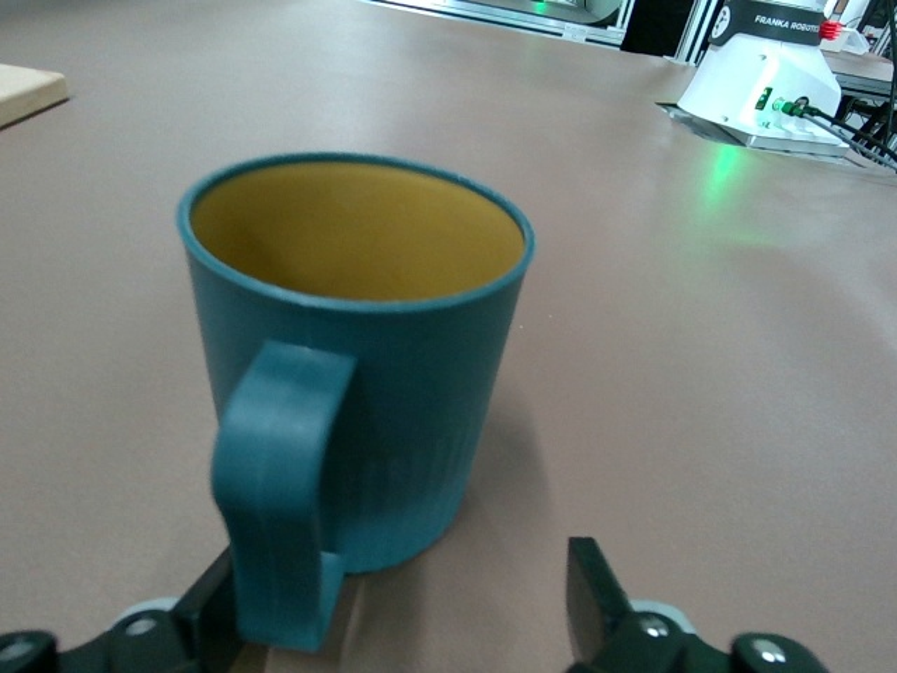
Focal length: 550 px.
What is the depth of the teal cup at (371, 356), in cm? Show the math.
Real size ≈ 11.8 cm
Endpoints: (345, 154), (398, 563)
Size in the image = √((398 - 345)² + (563 - 154)²) = 412 px
Distance from the camera = focal length × real size / size in the image = 550 × 11.8 / 412 = 15.8 cm
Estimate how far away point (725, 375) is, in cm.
26.3
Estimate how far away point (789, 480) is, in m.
0.211
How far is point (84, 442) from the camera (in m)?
0.177
